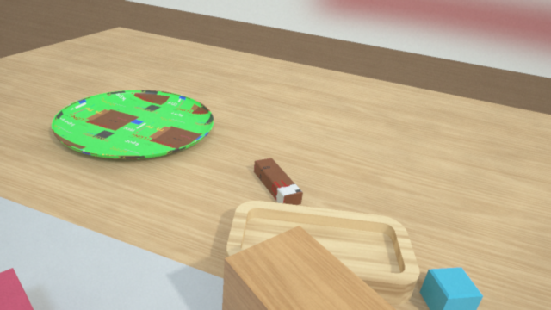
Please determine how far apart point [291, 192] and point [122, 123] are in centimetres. 20.1
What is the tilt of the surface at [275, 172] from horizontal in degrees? 0
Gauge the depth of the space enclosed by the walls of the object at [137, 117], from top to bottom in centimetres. 0.8
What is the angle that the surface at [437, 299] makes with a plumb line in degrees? 0
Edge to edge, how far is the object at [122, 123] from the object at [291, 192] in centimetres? 6.2
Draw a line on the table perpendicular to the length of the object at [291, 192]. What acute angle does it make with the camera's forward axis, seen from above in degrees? 63
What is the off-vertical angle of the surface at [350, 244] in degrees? 90
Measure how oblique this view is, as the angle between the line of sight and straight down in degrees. 60
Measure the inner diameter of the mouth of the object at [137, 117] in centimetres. 15.0
